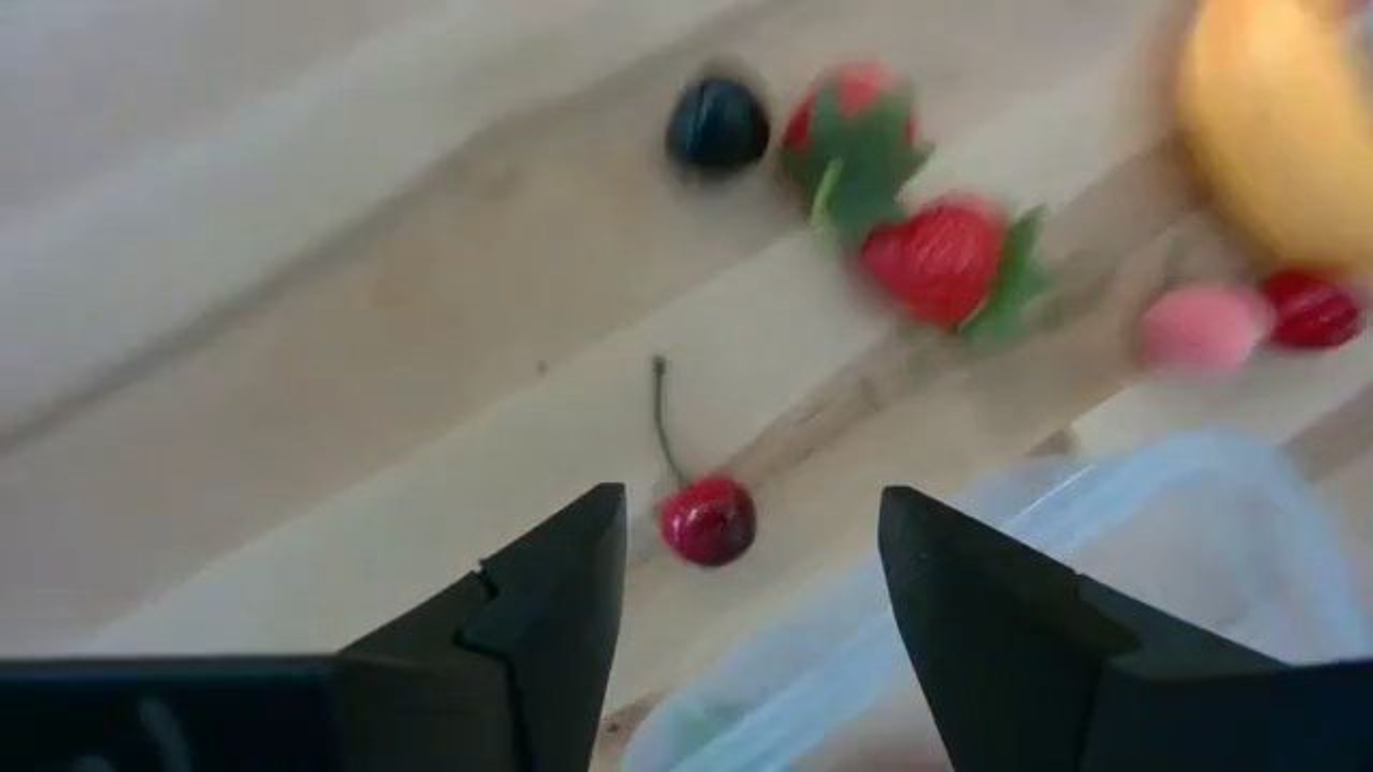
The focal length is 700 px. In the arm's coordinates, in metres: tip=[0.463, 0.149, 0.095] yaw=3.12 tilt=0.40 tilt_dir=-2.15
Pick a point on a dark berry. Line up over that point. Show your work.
Dark berry: at (715, 125)
Going straight down, the gripper lands at: (657, 457)
Offset right in the picture ≈ 0.010 m
Offset up in the picture ≈ 0.085 m
Picture right, in the arm's axes = (cos(yaw), sin(yaw)) = (cos(3.12), sin(3.12)) = (-1.000, 0.022)
Picture up, in the arm's axes = (-sin(yaw), cos(yaw)) = (-0.022, -1.000)
Move = offset right × picture right + offset up × picture up = 0.010 × (-1.000, 0.022) + 0.085 × (-0.022, -1.000) = (-0.012, -0.085) m
Target = tip + move = (0.463, 0.149) + (-0.012, -0.085) = (0.451, 0.064) m
Length of the move = √((-0.012)² + (-0.085)²) = 0.086 m
Already lined up (within 0.02 m)? 0.086 ≥ 0.02, so no
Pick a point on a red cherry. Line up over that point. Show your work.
Red cherry: at (709, 517)
Going straight down, the gripper lands at: (657, 457)
Offset right in the picture ≈ 0.012 m
Offset up in the picture ≈ -0.015 m
Picture right, in the arm's axes = (cos(yaw), sin(yaw)) = (cos(3.12), sin(3.12)) = (-1.000, 0.022)
Picture up, in the arm's axes = (-sin(yaw), cos(yaw)) = (-0.022, -1.000)
Move = offset right × picture right + offset up × picture up = 0.012 × (-1.000, 0.022) + (-0.015) × (-0.022, -1.000) = (-0.012, 0.015) m
Target = tip + move = (0.463, 0.149) + (-0.012, 0.015) = (0.451, 0.164) m
Length of the move = √((-0.012)² + 0.015²) = 0.019 m
Already lined up (within 0.02 m)? 0.019 < 0.02, so yes
